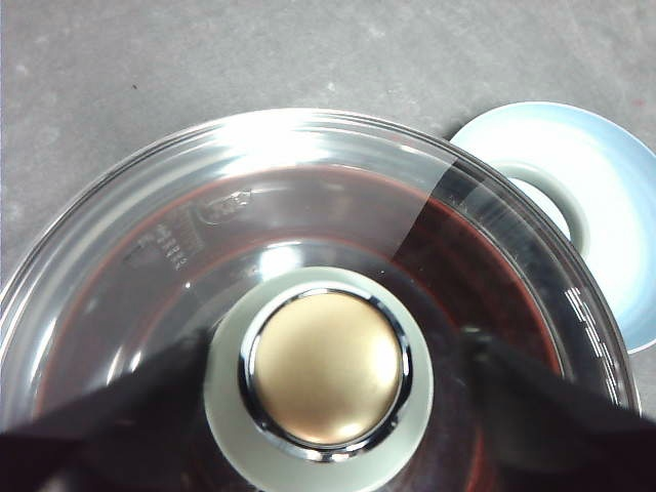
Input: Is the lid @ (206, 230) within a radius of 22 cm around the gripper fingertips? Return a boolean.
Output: True
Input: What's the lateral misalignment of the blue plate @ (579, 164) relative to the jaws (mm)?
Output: 197 to the right
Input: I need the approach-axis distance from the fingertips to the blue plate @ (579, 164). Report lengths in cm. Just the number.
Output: 26.4
